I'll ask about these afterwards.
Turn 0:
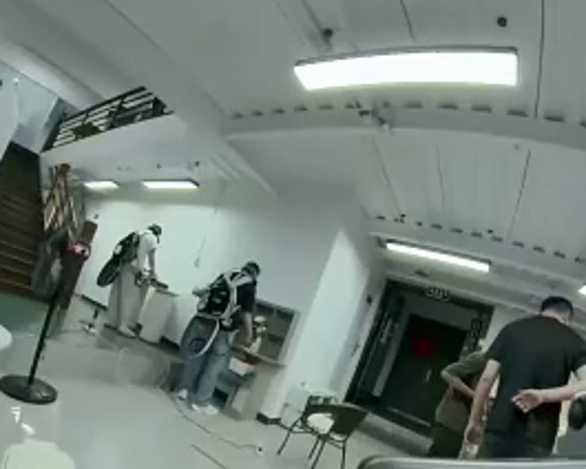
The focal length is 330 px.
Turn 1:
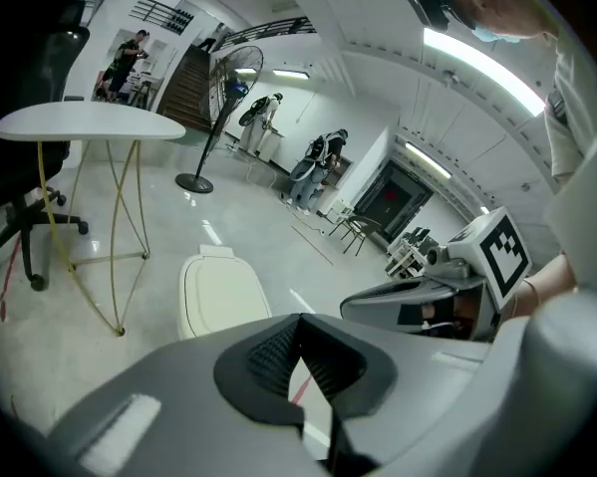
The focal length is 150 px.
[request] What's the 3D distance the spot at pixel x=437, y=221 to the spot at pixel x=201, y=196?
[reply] 5.80 meters
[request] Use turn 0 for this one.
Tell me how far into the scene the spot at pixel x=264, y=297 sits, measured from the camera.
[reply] 3.83 meters
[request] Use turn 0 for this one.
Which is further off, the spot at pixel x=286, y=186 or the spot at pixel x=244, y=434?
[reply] the spot at pixel x=286, y=186
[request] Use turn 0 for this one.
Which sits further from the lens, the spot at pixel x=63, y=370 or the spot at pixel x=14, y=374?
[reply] the spot at pixel x=63, y=370
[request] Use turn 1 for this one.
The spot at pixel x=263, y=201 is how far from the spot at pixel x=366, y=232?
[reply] 1.61 meters
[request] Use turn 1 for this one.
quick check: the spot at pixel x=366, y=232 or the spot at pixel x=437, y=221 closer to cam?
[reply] the spot at pixel x=366, y=232
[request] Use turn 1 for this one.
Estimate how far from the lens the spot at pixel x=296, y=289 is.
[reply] 1.08 meters
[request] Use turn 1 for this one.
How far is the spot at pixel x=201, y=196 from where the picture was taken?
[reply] 1.28 meters
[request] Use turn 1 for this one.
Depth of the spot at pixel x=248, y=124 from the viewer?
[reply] 2.70 meters
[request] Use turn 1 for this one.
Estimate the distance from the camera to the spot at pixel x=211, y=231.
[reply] 1.03 meters
